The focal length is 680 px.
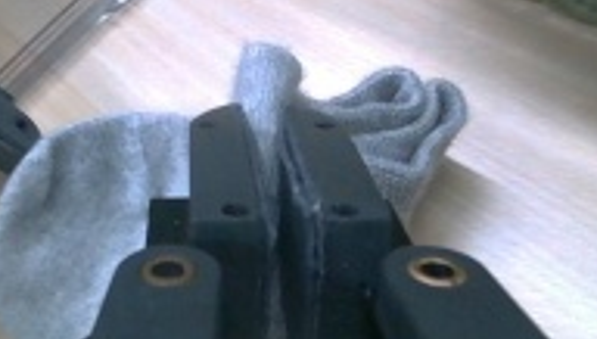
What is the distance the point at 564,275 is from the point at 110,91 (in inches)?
5.32

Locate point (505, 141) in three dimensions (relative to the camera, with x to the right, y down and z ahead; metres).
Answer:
(0.046, -0.007, 0.163)

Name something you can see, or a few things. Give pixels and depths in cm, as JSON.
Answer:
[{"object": "sock", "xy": [79, 200], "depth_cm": 16.0}]

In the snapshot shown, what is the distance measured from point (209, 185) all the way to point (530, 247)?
8.9 centimetres

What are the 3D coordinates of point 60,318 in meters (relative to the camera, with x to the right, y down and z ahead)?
(-0.055, 0.034, 0.152)

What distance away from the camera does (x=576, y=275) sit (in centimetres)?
14.5

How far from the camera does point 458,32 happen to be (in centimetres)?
18.0

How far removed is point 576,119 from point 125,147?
0.341 feet

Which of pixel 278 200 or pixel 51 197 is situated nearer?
pixel 278 200

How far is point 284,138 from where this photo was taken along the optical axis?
0.324ft

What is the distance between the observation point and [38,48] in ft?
0.726

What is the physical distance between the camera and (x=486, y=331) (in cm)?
6.4

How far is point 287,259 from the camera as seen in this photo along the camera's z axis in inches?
3.41

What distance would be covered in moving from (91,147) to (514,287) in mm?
99

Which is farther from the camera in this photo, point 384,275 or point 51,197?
point 51,197

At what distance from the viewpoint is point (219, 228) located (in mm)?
77

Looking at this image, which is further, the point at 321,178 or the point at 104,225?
the point at 104,225

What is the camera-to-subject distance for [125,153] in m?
0.163
